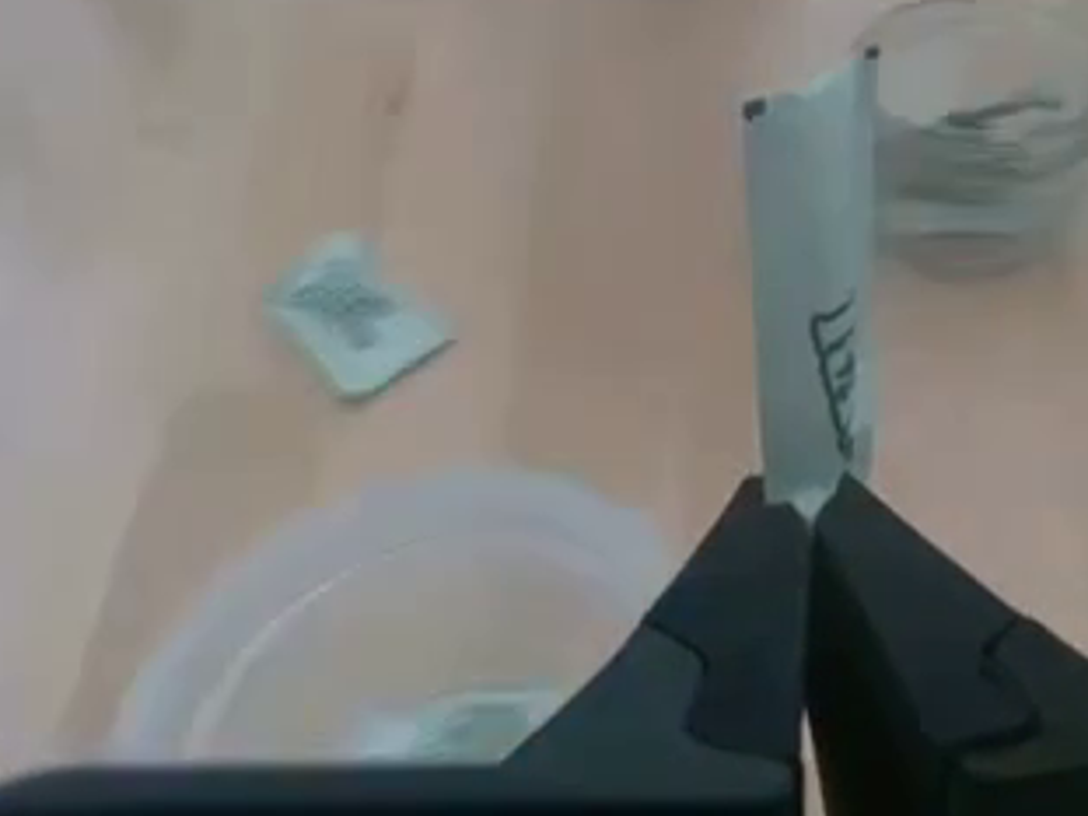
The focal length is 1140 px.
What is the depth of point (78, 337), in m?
0.330
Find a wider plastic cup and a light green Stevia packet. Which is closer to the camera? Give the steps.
Wider plastic cup: pixel (512, 565), depth: about 23.6 cm
Light green Stevia packet: pixel (358, 323), depth: about 32.4 cm
Comparison: 23.6 < 32.4
Closer: wider plastic cup
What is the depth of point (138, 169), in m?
0.380
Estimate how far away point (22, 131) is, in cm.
39.7
